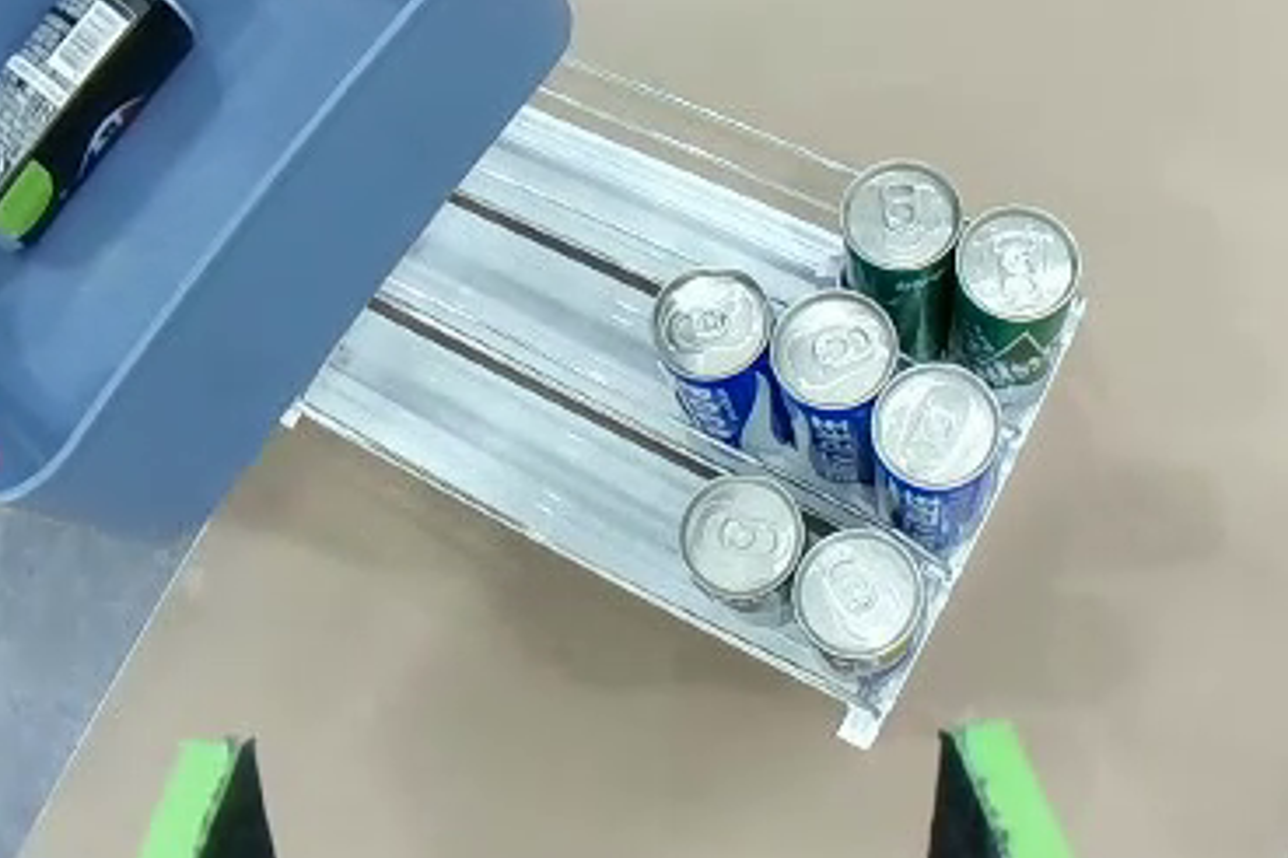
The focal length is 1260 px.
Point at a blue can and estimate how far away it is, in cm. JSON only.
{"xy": [936, 425], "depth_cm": 48.3}
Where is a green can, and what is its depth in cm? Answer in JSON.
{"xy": [897, 211], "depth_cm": 51.6}
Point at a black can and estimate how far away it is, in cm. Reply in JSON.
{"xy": [103, 47], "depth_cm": 48.0}
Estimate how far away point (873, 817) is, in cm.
57.1
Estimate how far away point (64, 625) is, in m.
1.692
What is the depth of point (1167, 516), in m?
0.586
